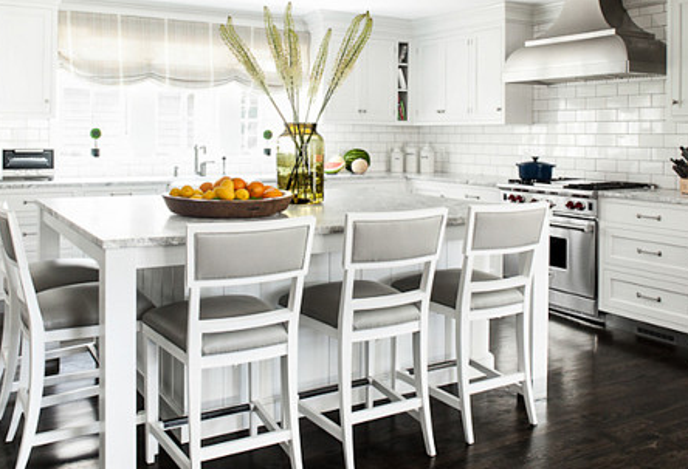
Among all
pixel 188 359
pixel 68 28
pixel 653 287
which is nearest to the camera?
pixel 188 359

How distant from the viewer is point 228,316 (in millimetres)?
2786

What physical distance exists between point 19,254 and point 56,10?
3740 millimetres

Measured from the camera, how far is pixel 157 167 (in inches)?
274

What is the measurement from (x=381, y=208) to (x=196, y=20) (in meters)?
3.80

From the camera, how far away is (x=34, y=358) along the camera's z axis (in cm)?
290

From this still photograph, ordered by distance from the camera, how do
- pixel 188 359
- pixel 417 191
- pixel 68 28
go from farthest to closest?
pixel 417 191, pixel 68 28, pixel 188 359

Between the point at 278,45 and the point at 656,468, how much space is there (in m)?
2.41

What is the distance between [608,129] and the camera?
6139 millimetres

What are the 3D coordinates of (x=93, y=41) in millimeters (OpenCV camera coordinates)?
(-2010, -1555, 6429)

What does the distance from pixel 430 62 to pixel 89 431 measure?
538 centimetres

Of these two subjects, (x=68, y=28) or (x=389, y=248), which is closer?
(x=389, y=248)

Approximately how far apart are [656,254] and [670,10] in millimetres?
1624

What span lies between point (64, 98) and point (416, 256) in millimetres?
4543

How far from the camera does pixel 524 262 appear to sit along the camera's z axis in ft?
11.5

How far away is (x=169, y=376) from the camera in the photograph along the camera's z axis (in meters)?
3.37

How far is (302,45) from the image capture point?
7.36m

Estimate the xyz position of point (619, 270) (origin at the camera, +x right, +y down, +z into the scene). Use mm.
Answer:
(1837, 238, 5275)

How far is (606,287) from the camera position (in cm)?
537

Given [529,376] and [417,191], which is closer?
[529,376]

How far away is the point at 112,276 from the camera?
105 inches

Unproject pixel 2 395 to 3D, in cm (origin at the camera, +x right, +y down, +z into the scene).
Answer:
(-148, 70, 343)

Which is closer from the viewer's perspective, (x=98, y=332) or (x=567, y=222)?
(x=98, y=332)
